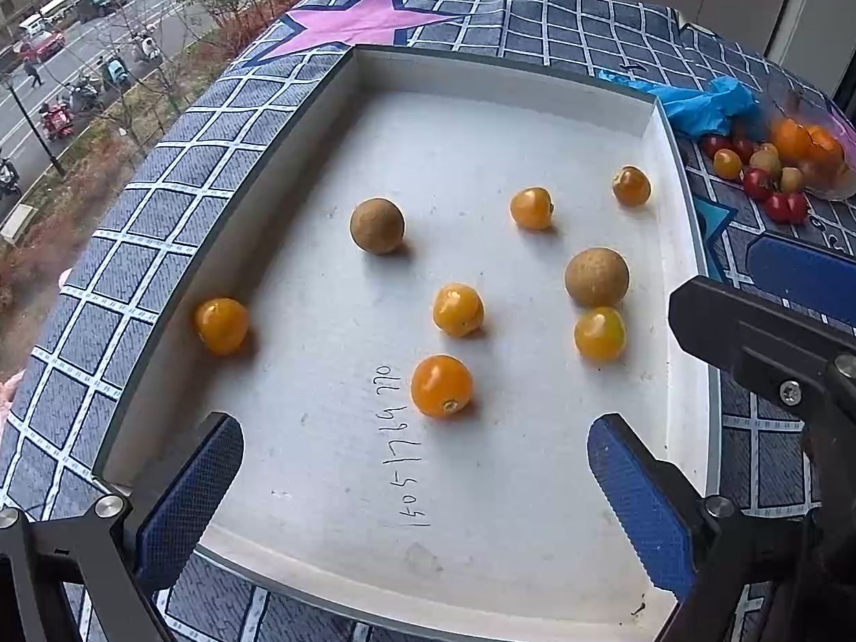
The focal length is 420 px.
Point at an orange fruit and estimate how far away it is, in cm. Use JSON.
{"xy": [438, 382], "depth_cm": 13.9}
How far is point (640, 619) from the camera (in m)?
0.102
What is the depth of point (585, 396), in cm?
15.2
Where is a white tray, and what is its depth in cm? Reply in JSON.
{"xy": [507, 548], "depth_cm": 12.4}
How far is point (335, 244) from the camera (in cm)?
19.5
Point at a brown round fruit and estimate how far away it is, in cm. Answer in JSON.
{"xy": [377, 224], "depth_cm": 17.6}
